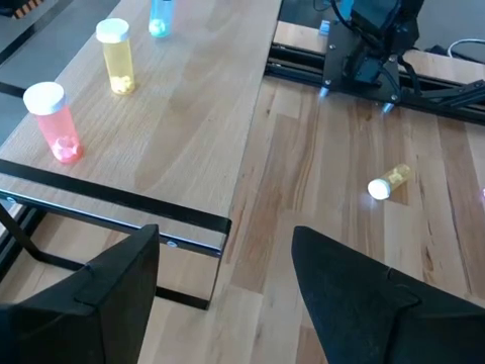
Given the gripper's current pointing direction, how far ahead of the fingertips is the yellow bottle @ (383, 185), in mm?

304 mm

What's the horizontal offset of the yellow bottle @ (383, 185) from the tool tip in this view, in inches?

right by 8.9 in

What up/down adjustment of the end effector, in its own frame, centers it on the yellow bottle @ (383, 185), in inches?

down by 3.6 in

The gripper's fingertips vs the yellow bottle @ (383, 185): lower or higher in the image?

lower

